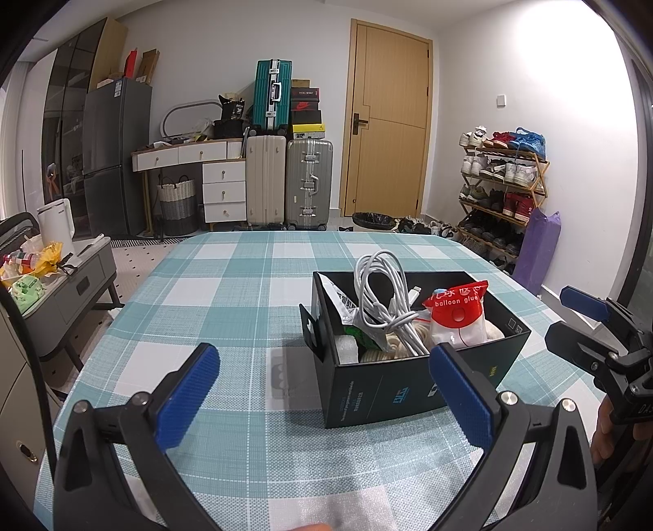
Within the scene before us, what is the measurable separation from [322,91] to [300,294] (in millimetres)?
2212

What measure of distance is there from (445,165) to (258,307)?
2445 mm

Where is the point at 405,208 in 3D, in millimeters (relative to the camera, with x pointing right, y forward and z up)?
(846, 2510, 670)

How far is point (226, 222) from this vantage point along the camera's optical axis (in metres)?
1.844

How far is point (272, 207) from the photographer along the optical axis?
1811 mm

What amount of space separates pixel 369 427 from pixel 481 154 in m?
1.850

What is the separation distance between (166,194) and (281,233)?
1.578m

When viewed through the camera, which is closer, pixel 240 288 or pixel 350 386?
pixel 350 386

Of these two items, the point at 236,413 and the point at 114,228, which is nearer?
the point at 236,413

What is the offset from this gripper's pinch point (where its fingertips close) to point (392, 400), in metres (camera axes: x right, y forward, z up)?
(0.046, 0.020, -0.052)

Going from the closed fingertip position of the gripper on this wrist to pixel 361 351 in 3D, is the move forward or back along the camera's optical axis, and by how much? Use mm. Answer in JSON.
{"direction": "forward", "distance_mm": 72}

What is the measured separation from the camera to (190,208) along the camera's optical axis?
1.723m

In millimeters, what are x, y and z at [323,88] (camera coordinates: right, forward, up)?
(-15, 1806, 1629)

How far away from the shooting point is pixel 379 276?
237 millimetres

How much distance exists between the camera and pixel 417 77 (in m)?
1.848

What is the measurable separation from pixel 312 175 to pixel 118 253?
5.204ft

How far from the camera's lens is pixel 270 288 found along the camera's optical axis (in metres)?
0.336

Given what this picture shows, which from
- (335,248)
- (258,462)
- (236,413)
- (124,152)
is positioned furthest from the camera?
(124,152)

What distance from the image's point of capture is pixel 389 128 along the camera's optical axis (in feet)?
6.841

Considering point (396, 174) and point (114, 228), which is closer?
point (114, 228)

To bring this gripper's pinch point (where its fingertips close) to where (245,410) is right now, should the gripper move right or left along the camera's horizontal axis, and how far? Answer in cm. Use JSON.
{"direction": "left", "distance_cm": 6.1}

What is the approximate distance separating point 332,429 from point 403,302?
113 millimetres

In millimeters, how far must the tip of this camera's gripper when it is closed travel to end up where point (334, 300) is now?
63

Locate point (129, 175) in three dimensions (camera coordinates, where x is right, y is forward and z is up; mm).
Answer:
(-1581, 1464, 777)

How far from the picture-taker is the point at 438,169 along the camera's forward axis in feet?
7.316

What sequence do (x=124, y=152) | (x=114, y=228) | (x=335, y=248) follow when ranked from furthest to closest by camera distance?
(x=114, y=228), (x=124, y=152), (x=335, y=248)

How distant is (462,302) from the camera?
17.7 centimetres
